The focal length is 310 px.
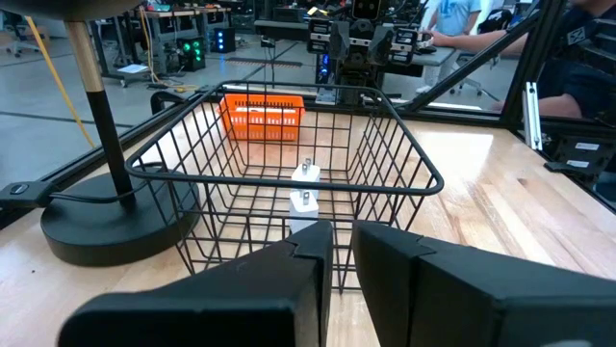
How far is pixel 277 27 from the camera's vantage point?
1331 millimetres

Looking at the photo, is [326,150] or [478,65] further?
[478,65]

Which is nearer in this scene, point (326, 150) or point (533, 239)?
point (533, 239)

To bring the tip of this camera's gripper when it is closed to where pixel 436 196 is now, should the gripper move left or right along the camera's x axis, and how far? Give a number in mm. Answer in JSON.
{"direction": "right", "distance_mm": 166}

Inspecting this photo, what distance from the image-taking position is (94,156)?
1.477 ft

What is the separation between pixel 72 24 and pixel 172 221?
187 mm

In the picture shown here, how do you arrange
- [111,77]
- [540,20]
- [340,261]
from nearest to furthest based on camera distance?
[340,261] < [540,20] < [111,77]

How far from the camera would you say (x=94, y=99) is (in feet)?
0.919

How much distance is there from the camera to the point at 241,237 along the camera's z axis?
0.335 m

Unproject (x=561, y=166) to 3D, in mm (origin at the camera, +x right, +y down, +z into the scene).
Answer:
(431, -18, 529)

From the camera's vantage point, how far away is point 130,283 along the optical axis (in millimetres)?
275

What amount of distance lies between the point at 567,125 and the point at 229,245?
2.571ft

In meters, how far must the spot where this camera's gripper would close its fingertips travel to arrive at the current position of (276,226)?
0.255

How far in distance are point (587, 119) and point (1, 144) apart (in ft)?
11.637

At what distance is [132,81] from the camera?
12.793 ft

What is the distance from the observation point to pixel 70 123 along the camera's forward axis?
2871 mm

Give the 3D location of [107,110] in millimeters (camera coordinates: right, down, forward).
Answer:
(-192, -63, 292)

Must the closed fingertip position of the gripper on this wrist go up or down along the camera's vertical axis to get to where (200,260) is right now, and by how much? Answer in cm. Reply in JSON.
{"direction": "down", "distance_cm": 6.2}

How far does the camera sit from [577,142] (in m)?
0.690

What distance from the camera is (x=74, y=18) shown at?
238 millimetres

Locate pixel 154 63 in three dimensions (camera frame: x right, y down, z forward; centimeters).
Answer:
(-206.4, -149.8, 408.2)

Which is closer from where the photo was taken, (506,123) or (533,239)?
(533,239)

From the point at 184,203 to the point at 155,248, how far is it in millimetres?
57

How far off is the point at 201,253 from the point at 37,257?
15.4cm

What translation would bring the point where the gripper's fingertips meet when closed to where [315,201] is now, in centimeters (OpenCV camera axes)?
(-0.6, 0.7, 21.1)

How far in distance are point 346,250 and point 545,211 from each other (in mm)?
294

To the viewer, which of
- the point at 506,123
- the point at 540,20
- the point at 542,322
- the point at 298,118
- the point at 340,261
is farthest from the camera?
the point at 506,123
